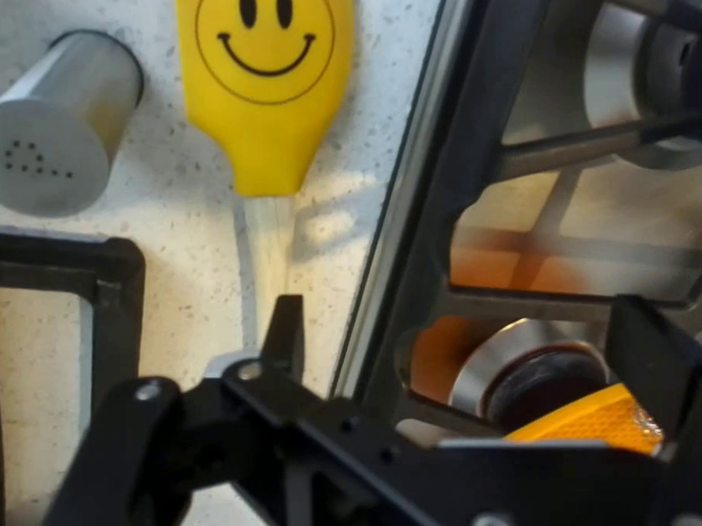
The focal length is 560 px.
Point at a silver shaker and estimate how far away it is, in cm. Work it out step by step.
Position in the image: (53, 127)
Edge pixels: (18, 79), (109, 177)
Size in the image = sqrt((109 - 18)^2 + (177 - 79)^2) = 134 px
Physical size ≈ 3.4 cm
Distance from the camera = focal length * physical size / size in the image = 560 * 3.4 / 134 = 14.2 cm
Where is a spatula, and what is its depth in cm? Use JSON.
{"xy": [269, 88], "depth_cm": 20.6}
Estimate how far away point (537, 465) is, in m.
0.091
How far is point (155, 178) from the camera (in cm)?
23.0
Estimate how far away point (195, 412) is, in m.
0.111
